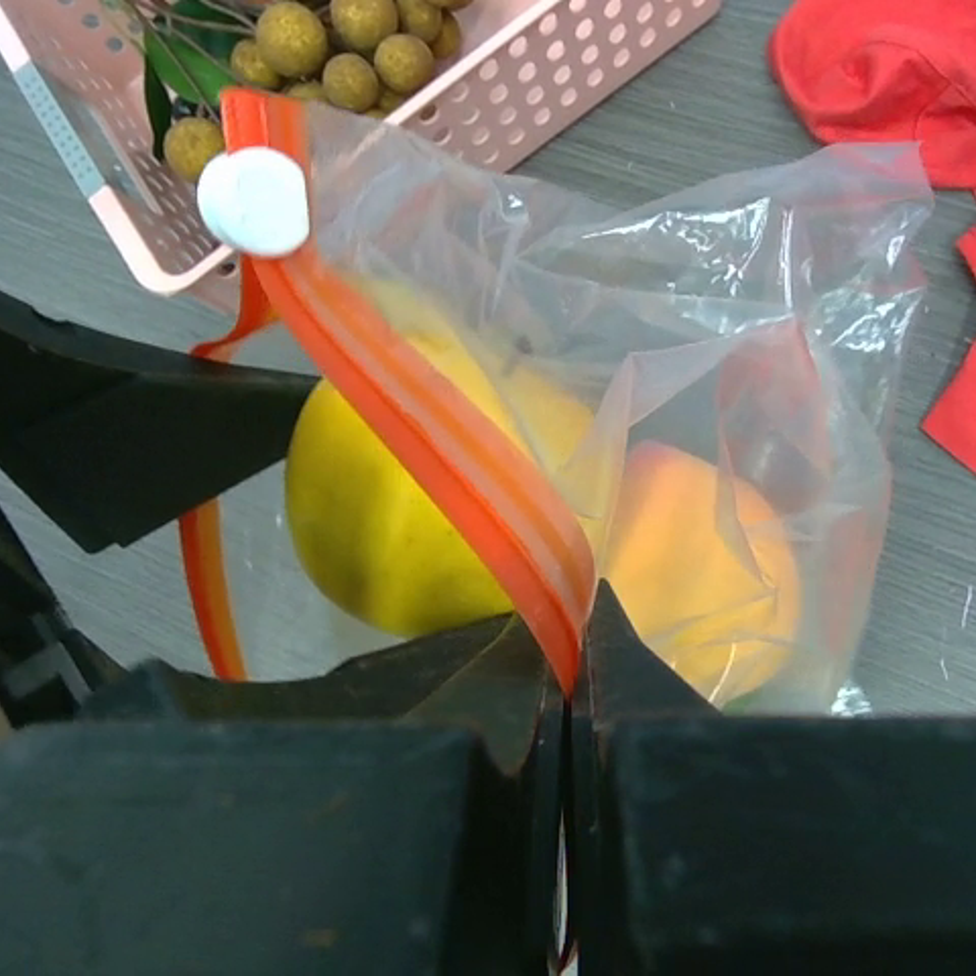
- Assuming they are the same real size, which would fill more of this camera's frame, the white slider or the green leaf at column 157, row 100?
- The white slider
- Ignoring the half of the frame that the green leaf is missing from, which half remains to look at, right or left?
- Left
- Which side edge of the frame is the green leaf closest to: right or left?
- Left
